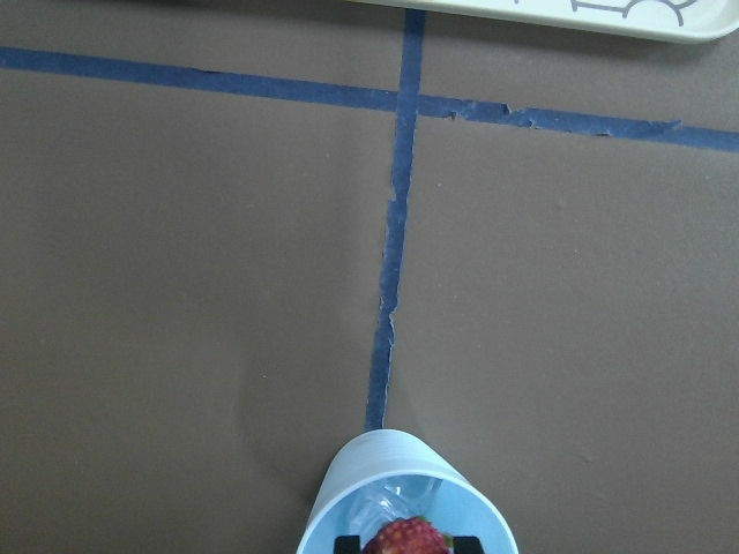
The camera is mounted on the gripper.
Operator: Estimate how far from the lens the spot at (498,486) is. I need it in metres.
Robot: 0.263 metres
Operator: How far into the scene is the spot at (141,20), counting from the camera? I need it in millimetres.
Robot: 249 millimetres
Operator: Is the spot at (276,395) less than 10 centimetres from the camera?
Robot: no
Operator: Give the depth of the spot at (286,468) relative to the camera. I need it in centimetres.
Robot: 25.7 centimetres
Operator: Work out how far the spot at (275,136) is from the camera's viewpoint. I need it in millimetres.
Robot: 254 millimetres
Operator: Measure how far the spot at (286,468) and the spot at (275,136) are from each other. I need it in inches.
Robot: 6.2 inches
